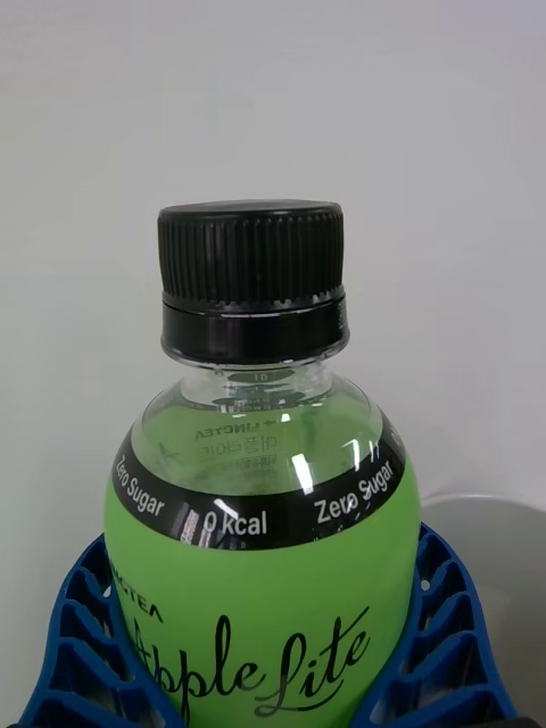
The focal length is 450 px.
Q: I need the actual distance from the point at (506, 258) to the point at (516, 549), not the on-screen one. Answer in centimetres. Just the number.
A: 24.7
Q: How far off is the point at (506, 258) from whoever took this picture? Answer in centimetres. Just the number.
A: 33.5
Q: dist the point at (419, 30) to the point at (404, 107)? Answer in centimetres. Just the number.
A: 4.0
Q: Please tell me the depth of the point at (412, 278) as seen from the camera. Answer in centimetres. Just the number.
A: 29.6
Q: Is the camera closer to the point at (419, 30) than to the point at (522, 418)? Answer yes or no.
A: yes
